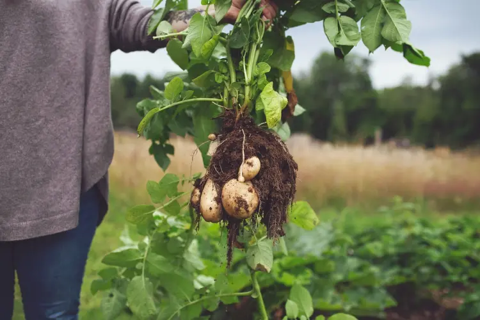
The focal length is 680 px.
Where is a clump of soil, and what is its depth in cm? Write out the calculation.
Pixel: (264, 182)
Endpoints: (232, 110), (271, 238)
Size in pixels = sqrt((271 - 232)^2 + (238 - 110)^2) = 134 px
Physical size ≈ 22.7 cm
Distance = focal length * physical size / size in pixels = 680 * 22.7 / 134 = 115.2 cm
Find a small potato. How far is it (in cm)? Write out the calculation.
Pixel: (210, 203)
Endpoints: (208, 179), (213, 222)
Size in pixels = sqrt((213 - 208)^2 + (222 - 179)^2) = 43 px
Physical size ≈ 7.1 cm
Distance = focal length * physical size / size in pixels = 680 * 7.1 / 43 = 112.3 cm
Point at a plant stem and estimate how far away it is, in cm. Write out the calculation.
Pixel: (190, 101)
Endpoints: (159, 108), (221, 99)
Size in pixels = sqrt((221 - 159)^2 + (108 - 99)^2) = 63 px
Physical size ≈ 11.2 cm
Distance = focal length * physical size / size in pixels = 680 * 11.2 / 63 = 120.9 cm
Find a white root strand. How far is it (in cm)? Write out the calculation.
Pixel: (243, 160)
Endpoints: (240, 182), (242, 129)
Size in pixels = sqrt((242 - 240)^2 + (182 - 129)^2) = 53 px
Physical size ≈ 8.5 cm
Distance = focal length * physical size / size in pixels = 680 * 8.5 / 53 = 109.1 cm
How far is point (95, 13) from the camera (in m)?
1.405
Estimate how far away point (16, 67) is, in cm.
129.9
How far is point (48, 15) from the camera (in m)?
1.314
